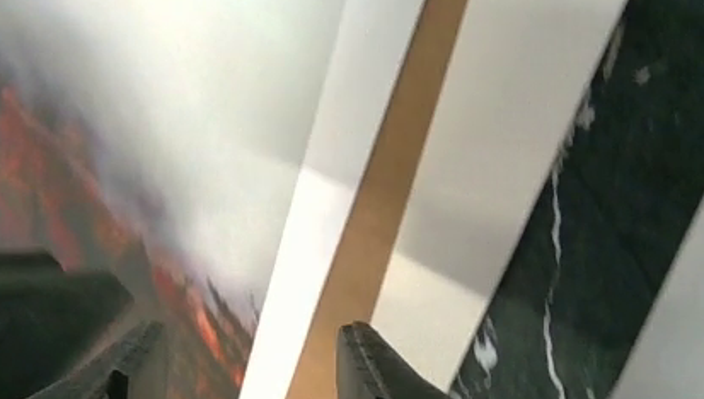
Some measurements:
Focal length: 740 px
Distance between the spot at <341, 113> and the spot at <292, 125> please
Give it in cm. Approximately 1.6 centimetres.
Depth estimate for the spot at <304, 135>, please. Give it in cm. Approximately 17.3 centimetres.
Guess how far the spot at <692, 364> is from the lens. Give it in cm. Approximately 13.9 centimetres.
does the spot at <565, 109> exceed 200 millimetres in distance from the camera Nope.
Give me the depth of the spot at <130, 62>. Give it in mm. Approximately 204 millimetres.
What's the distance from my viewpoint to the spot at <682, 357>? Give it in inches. Approximately 5.5 inches.
